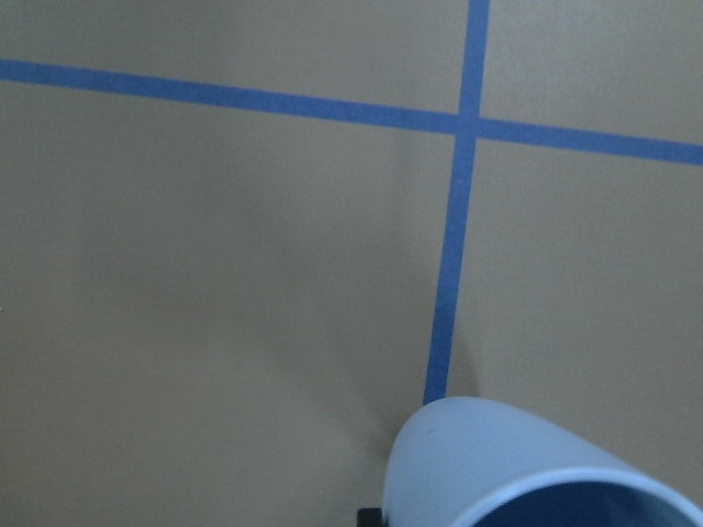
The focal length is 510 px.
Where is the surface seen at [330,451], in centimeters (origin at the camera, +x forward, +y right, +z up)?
(22.8, -1.0, -8.3)

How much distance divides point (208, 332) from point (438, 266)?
108mm

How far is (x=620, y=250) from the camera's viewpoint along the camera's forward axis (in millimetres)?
228

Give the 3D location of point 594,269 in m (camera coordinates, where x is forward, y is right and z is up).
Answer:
(0.228, 0.108, -0.001)

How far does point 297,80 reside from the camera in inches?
9.12

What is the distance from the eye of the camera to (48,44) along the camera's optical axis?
23.3 cm

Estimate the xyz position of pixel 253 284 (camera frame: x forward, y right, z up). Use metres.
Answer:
(0.230, -0.045, -0.008)

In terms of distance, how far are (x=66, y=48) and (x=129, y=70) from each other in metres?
0.031

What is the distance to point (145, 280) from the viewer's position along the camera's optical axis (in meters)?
0.230

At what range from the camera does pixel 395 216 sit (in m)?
0.231

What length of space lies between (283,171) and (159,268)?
0.233ft

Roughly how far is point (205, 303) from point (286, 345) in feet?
0.134

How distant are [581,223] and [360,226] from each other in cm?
9.9

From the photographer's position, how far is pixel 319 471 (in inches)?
8.95

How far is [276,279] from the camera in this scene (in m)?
0.230

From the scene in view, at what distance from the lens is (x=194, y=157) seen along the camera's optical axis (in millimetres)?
232

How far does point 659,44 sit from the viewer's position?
23.0cm

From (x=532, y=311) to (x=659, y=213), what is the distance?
2.83 inches
